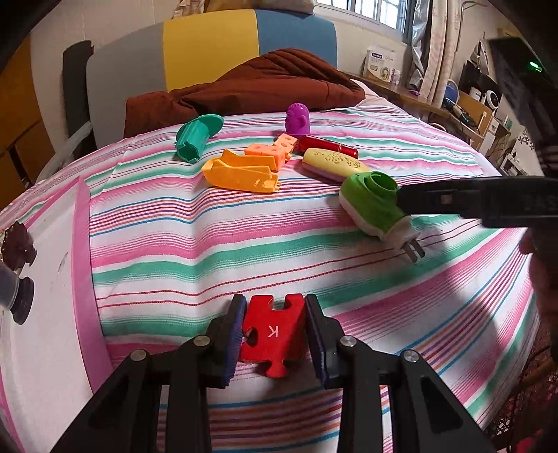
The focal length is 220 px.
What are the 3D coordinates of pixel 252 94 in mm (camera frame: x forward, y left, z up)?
(309, 38, 260)

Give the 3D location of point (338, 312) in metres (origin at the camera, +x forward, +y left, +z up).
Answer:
(0.125, -0.040, -0.043)

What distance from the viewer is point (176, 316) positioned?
0.123 meters

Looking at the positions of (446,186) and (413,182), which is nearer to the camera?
(446,186)

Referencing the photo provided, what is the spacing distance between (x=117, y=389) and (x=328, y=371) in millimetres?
73

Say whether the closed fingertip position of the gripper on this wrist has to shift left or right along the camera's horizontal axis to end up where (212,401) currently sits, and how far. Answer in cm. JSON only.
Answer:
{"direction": "left", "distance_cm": 3.5}

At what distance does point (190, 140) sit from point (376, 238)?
8.86 inches

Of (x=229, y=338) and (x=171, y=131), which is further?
(x=171, y=131)

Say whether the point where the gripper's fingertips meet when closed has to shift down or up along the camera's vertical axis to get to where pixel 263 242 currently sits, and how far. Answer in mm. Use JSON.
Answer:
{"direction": "up", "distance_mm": 36}

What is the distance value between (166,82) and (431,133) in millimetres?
916

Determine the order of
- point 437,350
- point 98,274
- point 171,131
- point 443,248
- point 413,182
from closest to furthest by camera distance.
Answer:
point 437,350 → point 98,274 → point 443,248 → point 413,182 → point 171,131

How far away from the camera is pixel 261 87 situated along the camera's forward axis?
1.014 feet

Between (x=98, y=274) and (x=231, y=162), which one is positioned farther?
(x=231, y=162)

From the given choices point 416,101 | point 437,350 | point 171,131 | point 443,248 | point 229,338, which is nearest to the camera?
point 229,338

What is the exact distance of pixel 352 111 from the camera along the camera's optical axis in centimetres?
38.9

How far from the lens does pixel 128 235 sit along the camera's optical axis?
158 millimetres

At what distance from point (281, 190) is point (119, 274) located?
0.524ft

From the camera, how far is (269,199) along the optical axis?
0.187m

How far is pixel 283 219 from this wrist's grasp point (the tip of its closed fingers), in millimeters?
69

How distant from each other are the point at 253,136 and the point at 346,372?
11.31 inches

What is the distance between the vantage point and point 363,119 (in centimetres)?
36.7

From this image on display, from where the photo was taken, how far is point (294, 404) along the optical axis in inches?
3.55

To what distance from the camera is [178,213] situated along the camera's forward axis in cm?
18.2

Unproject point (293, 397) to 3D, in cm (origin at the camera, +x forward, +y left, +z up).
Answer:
(9.3, -1.0, -8.2)

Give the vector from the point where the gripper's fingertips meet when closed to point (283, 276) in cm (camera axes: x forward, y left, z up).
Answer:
(0.9, -0.6, 1.3)

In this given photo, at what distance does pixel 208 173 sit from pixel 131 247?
0.095 metres

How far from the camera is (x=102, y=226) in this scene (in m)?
0.164
